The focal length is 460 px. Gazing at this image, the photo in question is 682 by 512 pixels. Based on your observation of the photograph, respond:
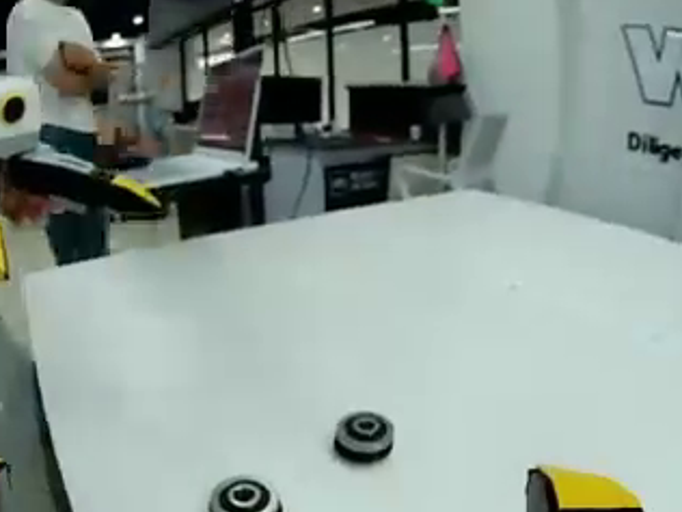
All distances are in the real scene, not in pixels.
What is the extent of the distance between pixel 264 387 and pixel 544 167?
2.236 m

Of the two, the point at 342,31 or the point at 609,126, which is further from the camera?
the point at 342,31

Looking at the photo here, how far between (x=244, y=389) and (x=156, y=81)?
14.964 feet

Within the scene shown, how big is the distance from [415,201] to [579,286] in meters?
0.529

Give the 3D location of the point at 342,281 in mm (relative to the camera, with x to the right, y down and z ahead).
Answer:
(2, 34, 602)

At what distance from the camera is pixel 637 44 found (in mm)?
1781

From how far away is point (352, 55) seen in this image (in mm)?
3890

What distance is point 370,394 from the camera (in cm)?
37.3

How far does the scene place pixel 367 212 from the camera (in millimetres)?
959

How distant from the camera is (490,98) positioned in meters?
2.329

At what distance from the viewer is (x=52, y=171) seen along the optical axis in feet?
1.018

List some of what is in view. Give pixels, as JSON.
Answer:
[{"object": "standing person", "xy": [61, 20]}]

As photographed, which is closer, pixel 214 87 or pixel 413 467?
pixel 413 467

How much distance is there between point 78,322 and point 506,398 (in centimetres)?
45.0

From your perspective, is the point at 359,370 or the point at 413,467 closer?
the point at 413,467

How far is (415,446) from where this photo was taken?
1.025 feet

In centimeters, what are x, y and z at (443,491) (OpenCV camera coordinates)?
(7.3, 15.5, 27.0)

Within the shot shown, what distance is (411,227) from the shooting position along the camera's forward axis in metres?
0.857
